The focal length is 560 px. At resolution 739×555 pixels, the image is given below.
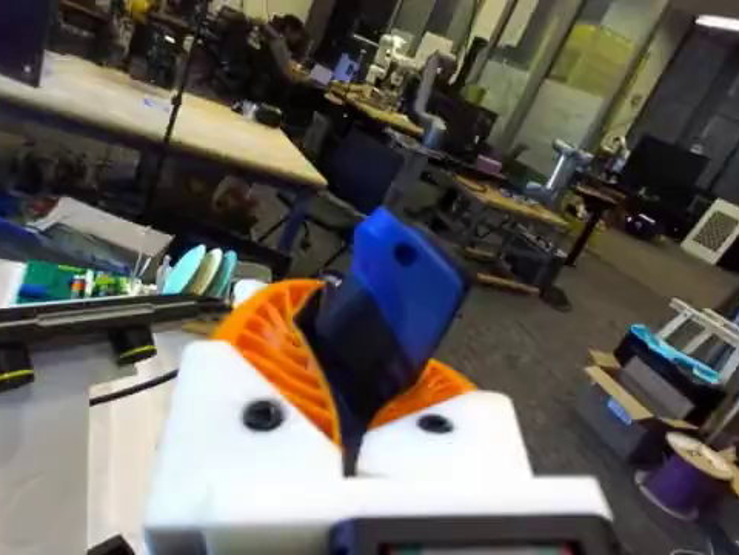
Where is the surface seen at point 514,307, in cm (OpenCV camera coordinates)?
(117.6, 24.3, 466.3)

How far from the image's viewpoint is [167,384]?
2.320 ft

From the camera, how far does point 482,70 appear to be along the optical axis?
6.256 metres

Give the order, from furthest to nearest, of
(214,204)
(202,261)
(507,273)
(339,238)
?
(507,273), (339,238), (214,204), (202,261)

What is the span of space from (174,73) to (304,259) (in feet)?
4.419

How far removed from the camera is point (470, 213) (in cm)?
525.2

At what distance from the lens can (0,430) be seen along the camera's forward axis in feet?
0.709

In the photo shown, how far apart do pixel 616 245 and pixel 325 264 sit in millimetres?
4770

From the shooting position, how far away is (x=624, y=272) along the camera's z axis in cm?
687.3

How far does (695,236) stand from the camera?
22.915ft

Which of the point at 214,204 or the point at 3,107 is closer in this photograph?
the point at 3,107

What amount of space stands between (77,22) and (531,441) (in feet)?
12.351

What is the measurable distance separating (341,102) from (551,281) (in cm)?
256.4

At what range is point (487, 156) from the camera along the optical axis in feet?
17.045

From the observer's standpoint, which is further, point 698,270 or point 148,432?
point 698,270

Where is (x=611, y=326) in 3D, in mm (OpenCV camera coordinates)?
(2185, 438, 5240)

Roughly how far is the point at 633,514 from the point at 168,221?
2.435 metres

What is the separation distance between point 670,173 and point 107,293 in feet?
24.305

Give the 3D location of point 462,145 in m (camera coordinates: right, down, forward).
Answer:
(0.800, -1.141, 4.909)

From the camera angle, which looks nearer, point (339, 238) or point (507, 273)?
point (339, 238)

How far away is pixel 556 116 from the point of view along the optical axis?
636.3cm

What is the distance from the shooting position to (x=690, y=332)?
3631 millimetres

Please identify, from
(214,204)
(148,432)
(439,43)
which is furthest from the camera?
(439,43)
